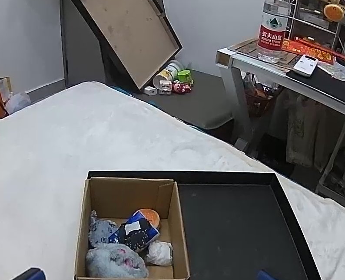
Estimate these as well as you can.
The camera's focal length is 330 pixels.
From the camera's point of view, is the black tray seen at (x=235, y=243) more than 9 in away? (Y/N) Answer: Y
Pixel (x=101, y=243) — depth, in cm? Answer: About 45.5 cm.
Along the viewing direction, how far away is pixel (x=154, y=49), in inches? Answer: Close to 47.8 in.
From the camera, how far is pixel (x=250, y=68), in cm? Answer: It's about 75.5 cm away.
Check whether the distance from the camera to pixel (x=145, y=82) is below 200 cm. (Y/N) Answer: Y
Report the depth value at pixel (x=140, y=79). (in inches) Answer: The camera is 44.2 in from pixel (x=140, y=79).
